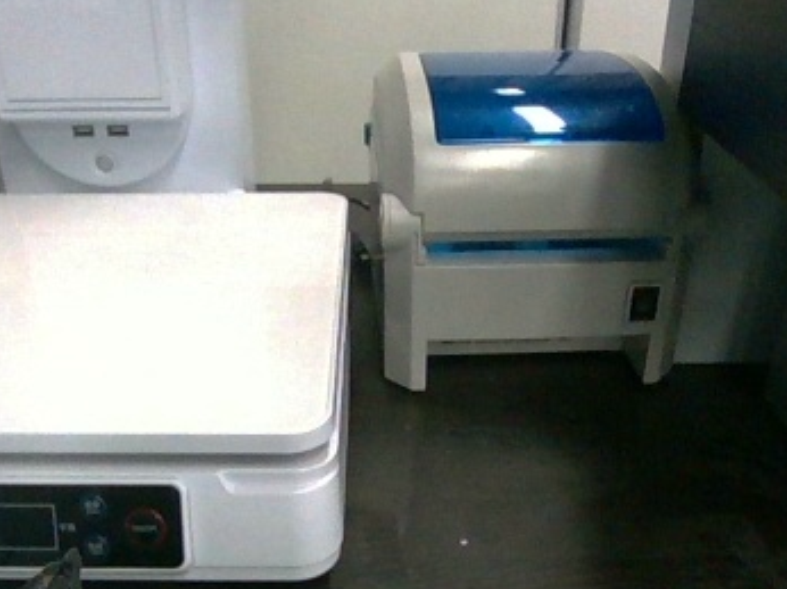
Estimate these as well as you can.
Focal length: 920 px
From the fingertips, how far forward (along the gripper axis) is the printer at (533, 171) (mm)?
402 mm

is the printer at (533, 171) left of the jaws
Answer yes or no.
No

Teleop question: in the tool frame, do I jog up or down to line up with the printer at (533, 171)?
Down

